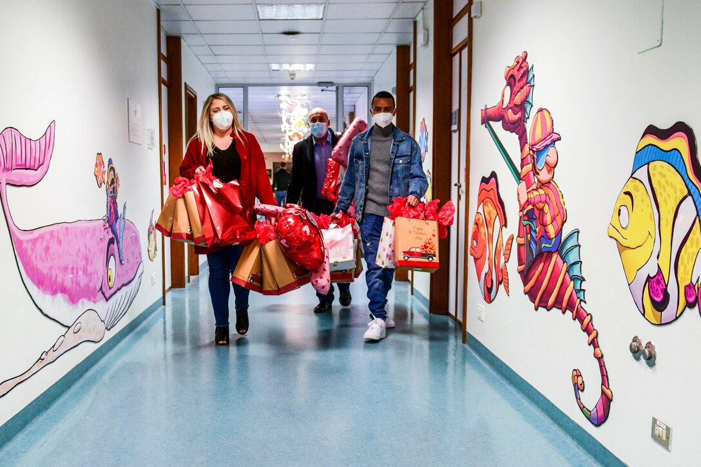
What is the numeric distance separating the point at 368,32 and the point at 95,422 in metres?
4.78

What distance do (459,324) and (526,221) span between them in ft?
5.37

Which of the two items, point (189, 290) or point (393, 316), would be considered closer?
point (393, 316)

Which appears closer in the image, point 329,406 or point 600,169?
point 600,169

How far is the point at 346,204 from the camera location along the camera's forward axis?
4.06 meters

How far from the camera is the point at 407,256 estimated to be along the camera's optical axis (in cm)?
359

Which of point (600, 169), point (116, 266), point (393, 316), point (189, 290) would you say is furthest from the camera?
point (189, 290)

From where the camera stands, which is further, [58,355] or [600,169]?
[58,355]

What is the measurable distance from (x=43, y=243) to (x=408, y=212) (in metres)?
2.03

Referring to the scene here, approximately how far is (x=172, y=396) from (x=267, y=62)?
5642mm

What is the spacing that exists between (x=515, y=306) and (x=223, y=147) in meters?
1.96

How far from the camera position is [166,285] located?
5.92m

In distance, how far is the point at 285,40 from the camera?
21.1 feet

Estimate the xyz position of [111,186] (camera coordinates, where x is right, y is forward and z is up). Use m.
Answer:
(-1.51, 3.74, 0.30)

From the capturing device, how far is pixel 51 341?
2.72 metres

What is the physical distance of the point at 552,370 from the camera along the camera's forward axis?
252cm

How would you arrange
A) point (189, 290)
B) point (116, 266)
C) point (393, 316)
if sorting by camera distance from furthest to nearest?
point (189, 290), point (393, 316), point (116, 266)

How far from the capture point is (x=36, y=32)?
103 inches

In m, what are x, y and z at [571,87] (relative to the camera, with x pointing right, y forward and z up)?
(0.89, 2.37, 0.58)

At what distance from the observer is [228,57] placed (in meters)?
7.19

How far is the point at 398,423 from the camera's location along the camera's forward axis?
98.3 inches

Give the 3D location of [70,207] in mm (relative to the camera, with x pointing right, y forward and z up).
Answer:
(-1424, 3000, 134)

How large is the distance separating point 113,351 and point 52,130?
4.83 feet
